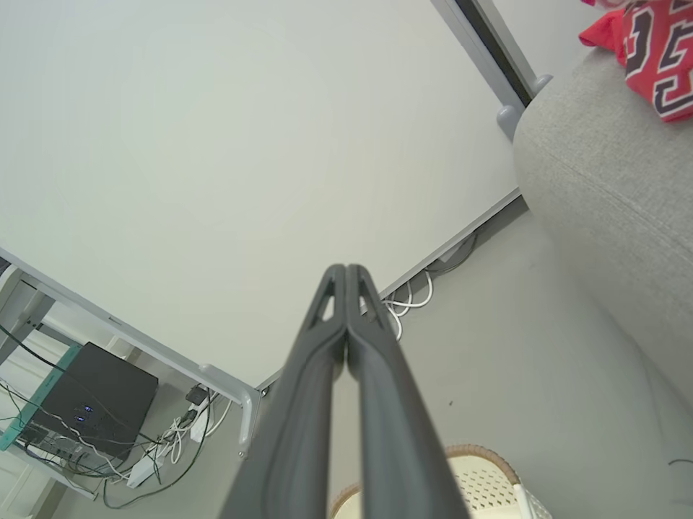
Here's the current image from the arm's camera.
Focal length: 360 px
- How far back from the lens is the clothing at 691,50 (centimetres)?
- 18.1 cm or so.
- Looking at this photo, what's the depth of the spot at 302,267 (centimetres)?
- I'd estimate 82.4 cm.
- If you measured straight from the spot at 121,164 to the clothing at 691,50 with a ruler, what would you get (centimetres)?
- My estimate is 80.1 cm.
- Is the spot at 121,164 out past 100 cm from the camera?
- no
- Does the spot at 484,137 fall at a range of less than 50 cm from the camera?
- no
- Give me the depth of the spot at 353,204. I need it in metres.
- I'd say 0.749 m.
